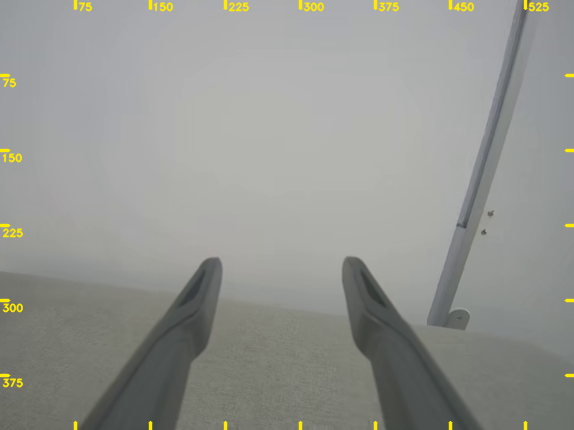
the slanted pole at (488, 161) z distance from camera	524 millimeters.
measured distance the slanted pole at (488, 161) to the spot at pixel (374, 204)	214 millimeters.
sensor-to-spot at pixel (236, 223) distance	549 millimeters.
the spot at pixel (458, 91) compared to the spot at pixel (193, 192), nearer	The spot at pixel (458, 91).
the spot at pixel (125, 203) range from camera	552 millimeters.
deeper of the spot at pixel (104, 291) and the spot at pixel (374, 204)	The spot at pixel (374, 204).
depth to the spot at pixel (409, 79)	446 millimeters.
